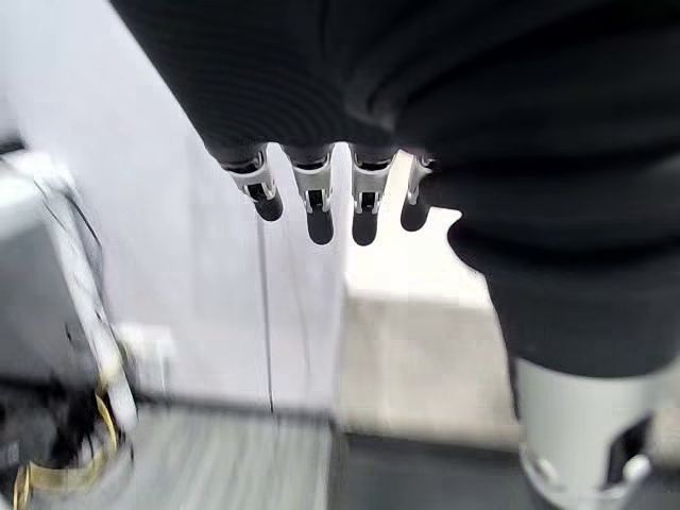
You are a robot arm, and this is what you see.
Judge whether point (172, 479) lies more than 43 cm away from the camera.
Yes.
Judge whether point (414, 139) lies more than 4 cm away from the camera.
Yes.
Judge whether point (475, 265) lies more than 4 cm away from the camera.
Yes.
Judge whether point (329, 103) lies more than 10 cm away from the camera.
No.
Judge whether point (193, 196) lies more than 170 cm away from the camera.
No.
